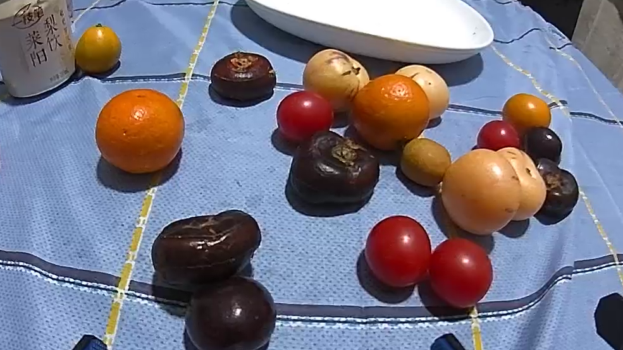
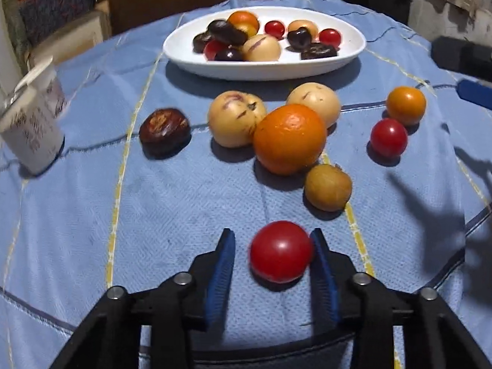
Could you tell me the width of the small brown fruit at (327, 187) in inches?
1.1 in
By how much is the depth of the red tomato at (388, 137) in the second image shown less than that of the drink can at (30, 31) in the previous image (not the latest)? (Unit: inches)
2.4 in
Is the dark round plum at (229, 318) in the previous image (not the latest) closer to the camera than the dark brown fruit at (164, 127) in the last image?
Yes
